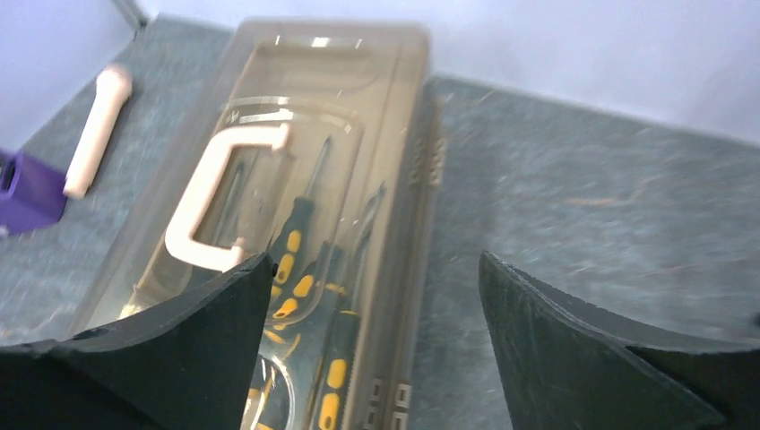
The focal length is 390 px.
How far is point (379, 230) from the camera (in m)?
0.268
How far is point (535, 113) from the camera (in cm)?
55.4
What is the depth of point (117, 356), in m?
0.062
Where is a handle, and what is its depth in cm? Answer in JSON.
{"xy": [199, 254], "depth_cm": 25.0}
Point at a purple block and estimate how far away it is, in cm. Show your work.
Position in the image: (32, 199)
Opposite edges: (33, 158), (33, 228)
Span in the image = 228 − 158 = 70 px
Physical span ≈ 9.8 cm
Depth = focal length × physical span / span in the image = 390 × 9.8 / 70 = 54.6 cm
